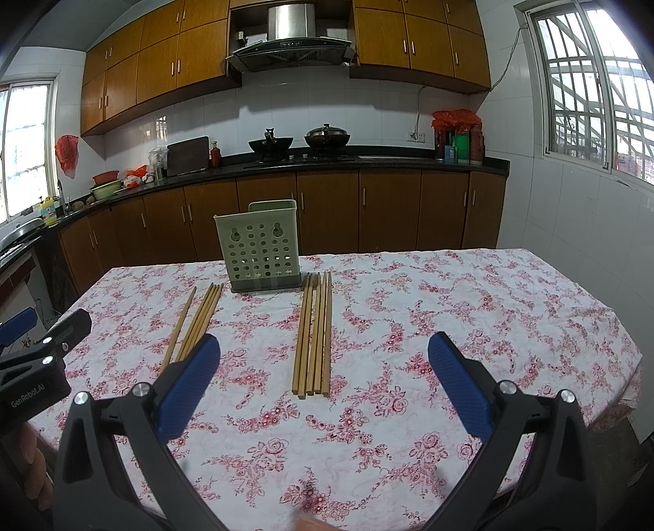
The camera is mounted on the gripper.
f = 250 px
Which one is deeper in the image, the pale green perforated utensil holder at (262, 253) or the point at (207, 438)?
pale green perforated utensil holder at (262, 253)
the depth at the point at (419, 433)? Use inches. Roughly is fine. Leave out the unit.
7
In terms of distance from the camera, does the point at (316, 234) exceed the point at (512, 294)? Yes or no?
yes
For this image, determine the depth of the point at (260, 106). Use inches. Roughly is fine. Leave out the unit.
66
